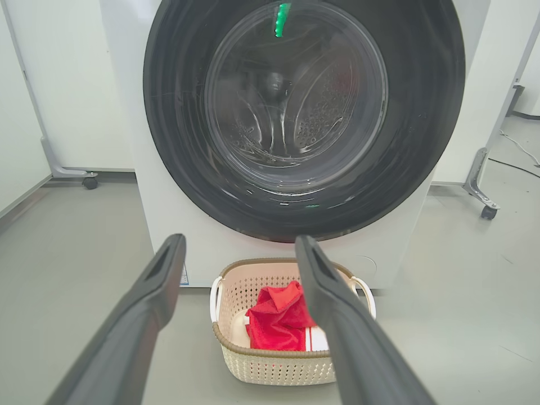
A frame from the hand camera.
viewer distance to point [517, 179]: 138.8 centimeters
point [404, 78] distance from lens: 39.8 centimeters
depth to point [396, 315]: 64.3 centimeters
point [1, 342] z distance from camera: 50.4 centimeters
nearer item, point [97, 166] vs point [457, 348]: point [457, 348]
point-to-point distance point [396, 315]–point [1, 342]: 84.1 centimeters
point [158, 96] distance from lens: 40.6 centimeters
